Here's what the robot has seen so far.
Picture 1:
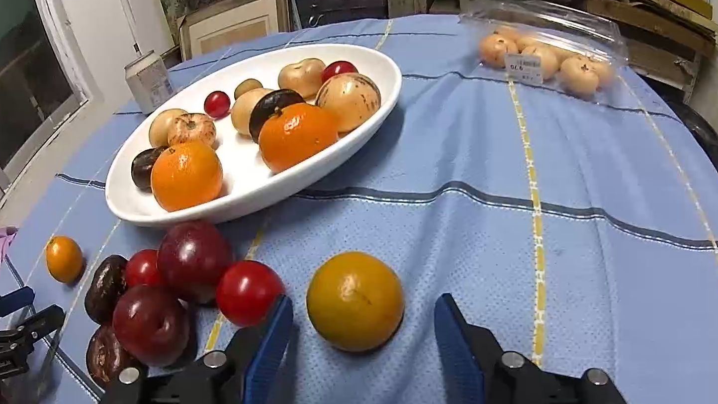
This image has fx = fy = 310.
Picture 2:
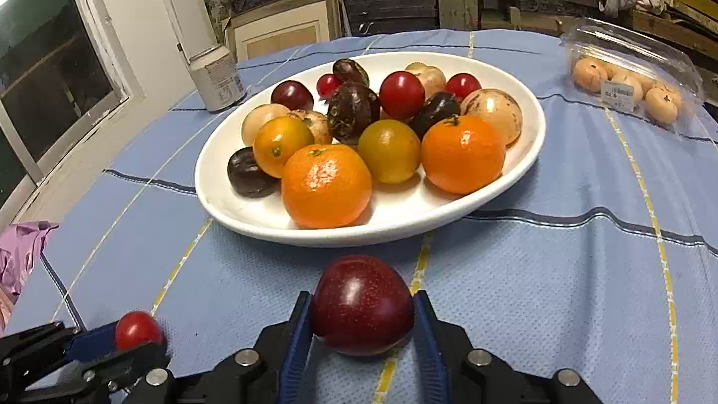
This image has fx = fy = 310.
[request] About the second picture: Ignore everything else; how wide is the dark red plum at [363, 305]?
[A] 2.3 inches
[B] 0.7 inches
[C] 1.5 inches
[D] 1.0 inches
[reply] C
